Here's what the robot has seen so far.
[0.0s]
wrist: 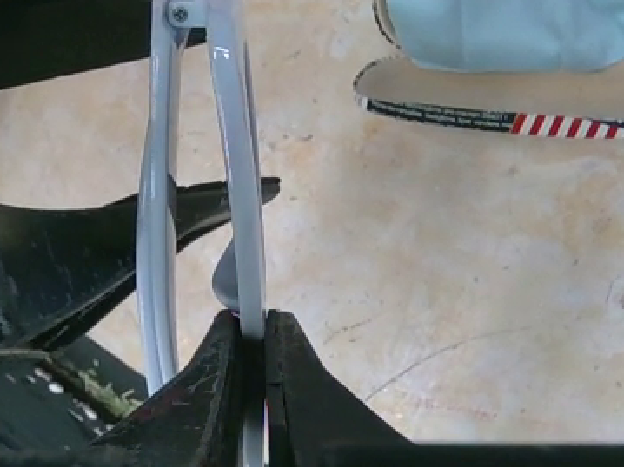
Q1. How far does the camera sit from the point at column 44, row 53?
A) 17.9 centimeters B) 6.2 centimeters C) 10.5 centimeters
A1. A)

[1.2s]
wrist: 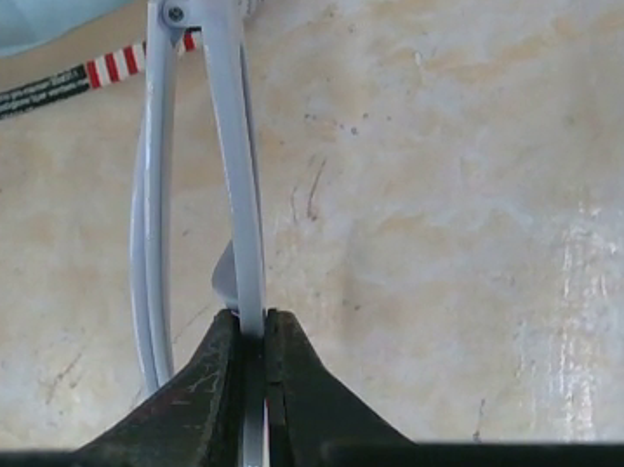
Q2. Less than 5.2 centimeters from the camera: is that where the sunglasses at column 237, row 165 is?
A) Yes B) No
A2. B)

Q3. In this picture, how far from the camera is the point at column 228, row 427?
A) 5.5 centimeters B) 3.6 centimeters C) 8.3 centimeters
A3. C)

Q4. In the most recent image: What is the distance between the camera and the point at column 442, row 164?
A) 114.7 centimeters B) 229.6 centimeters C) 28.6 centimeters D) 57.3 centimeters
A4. C)

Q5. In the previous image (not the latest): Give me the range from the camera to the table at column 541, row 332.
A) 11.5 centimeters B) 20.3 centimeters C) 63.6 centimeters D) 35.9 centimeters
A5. D)

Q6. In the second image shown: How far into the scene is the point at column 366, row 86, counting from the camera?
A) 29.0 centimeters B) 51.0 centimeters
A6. A)

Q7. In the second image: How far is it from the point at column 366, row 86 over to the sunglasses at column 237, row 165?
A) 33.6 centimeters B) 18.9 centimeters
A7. B)

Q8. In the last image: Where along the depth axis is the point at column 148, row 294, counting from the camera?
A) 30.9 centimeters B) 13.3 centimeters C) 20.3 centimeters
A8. B)

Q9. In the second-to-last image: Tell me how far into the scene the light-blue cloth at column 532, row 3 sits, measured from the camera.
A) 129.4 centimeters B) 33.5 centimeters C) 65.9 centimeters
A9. B)

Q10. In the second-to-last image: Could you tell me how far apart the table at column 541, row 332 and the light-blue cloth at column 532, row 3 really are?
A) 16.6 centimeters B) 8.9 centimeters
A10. A)

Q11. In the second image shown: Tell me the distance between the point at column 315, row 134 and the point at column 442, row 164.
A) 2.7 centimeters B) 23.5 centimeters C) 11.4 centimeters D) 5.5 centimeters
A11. D)

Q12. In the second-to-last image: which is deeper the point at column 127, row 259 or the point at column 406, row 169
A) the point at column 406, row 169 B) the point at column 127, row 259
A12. A)

